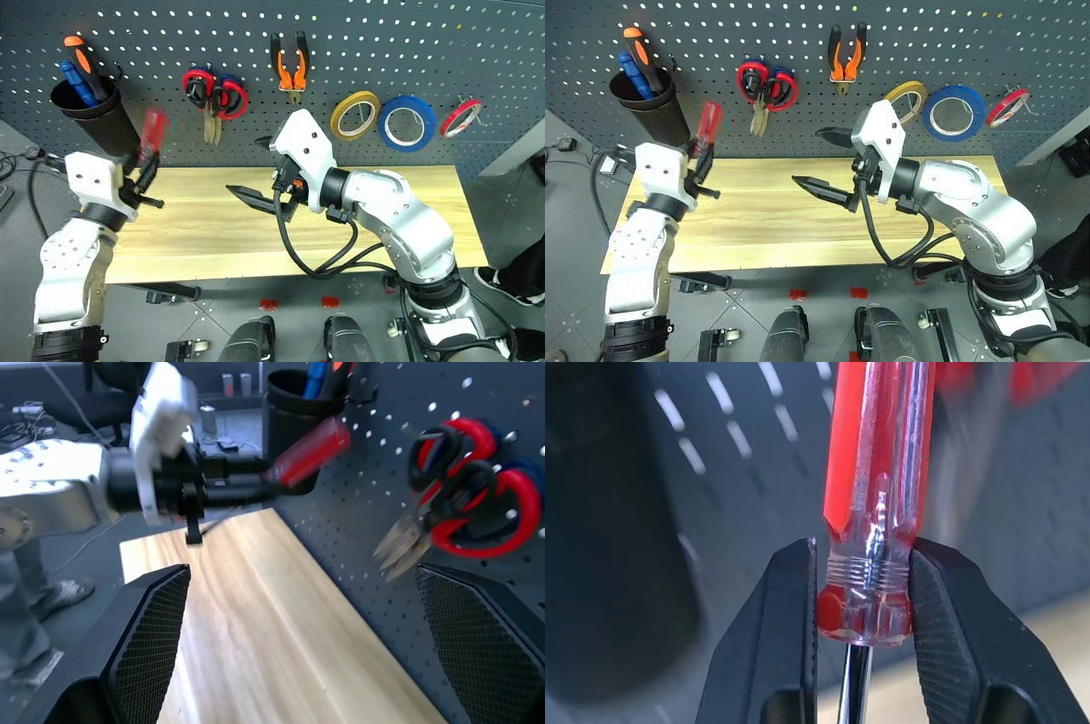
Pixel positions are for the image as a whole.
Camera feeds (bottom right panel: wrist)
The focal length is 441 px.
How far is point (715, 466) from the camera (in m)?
0.208
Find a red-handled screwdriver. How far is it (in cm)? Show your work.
Location: (882, 411)
Edges: (823, 510), (922, 520)
Span in the image = sqrt((922 - 823)^2 + (520 - 510)^2) = 100 px
Physical span: about 2.2 cm
Distance from the camera = focal length * physical span / span in the image = 441 * 2.2 / 100 = 9.7 cm
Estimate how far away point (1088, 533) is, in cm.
29.2
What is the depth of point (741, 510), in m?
0.223
